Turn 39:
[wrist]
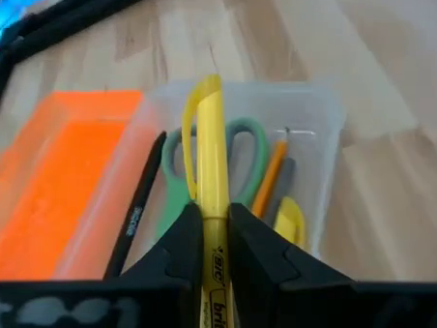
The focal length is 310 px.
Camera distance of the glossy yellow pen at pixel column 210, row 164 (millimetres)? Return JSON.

{"value_mm": 108}

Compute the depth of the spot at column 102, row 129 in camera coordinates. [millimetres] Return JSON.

{"value_mm": 272}

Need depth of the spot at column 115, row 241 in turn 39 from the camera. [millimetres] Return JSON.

{"value_mm": 198}

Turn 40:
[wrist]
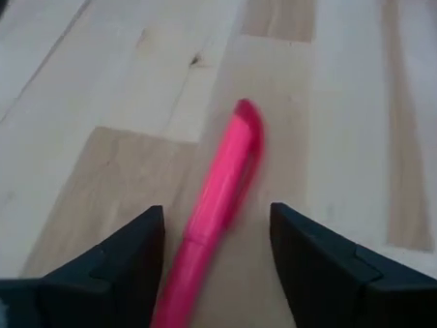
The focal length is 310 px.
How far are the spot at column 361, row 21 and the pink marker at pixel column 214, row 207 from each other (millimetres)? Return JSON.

{"value_mm": 127}

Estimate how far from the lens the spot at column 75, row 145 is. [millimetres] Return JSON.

{"value_mm": 119}

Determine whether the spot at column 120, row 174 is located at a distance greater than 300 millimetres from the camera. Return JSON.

{"value": false}

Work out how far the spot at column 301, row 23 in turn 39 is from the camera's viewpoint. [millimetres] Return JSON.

{"value_mm": 266}

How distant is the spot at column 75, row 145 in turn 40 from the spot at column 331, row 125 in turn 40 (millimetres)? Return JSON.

{"value_mm": 103}

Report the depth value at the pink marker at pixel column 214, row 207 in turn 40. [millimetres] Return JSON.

{"value_mm": 107}

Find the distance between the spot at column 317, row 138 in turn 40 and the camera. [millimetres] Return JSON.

{"value_mm": 129}

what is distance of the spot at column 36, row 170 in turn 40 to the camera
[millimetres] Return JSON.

{"value_mm": 113}

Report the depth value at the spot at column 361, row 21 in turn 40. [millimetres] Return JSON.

{"value_mm": 165}

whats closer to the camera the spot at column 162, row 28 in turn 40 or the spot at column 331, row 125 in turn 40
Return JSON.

{"value": "spot at column 331, row 125 in turn 40"}

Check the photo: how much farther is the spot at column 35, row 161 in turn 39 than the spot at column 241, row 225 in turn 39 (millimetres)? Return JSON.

{"value_mm": 187}

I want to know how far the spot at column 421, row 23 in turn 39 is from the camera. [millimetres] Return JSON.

{"value_mm": 225}

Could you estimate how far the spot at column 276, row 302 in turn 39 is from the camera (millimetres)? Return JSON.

{"value_mm": 64}

